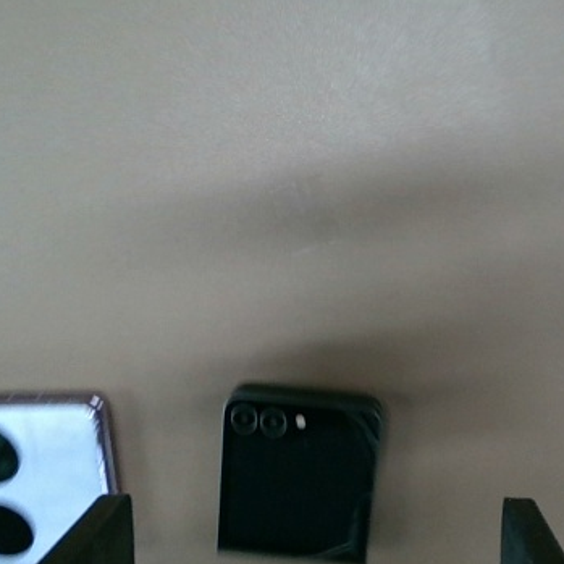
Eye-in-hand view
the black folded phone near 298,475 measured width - 7.0 centimeters
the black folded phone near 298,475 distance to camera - 28.4 centimeters
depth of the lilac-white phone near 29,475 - 28.9 centimeters
